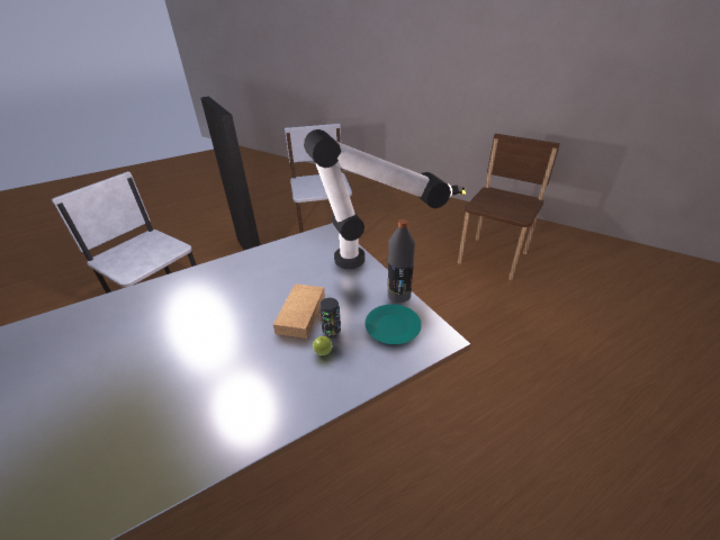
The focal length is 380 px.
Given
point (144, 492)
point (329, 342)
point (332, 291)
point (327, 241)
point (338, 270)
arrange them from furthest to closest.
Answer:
point (327, 241) > point (338, 270) > point (332, 291) > point (329, 342) > point (144, 492)

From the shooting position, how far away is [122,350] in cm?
122.2

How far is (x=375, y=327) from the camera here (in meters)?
1.263

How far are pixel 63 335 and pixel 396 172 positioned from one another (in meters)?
1.260

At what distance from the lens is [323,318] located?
3.955 feet

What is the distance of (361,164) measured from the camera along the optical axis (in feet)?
4.186

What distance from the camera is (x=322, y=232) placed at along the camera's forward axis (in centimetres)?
177.7

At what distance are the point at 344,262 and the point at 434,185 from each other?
0.466m

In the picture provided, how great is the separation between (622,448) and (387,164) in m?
1.638

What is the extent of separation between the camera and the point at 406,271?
4.232 ft

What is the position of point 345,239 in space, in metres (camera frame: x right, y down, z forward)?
(-0.054, -0.119, 1.454)

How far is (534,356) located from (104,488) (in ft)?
6.599

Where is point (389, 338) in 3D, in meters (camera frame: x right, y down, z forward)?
(0.097, 0.220, 1.225)

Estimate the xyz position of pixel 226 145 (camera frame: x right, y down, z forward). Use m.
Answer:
(-0.804, -0.749, 2.281)

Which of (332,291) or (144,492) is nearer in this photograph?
(144,492)

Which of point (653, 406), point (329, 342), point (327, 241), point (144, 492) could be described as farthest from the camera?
point (653, 406)

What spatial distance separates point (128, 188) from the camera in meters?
2.239

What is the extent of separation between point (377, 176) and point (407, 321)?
508 mm

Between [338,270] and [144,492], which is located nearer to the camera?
[144,492]

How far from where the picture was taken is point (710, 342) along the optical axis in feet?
7.129

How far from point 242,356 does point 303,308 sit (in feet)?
0.806

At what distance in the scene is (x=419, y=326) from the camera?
125.4cm

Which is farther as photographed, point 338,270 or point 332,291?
point 338,270
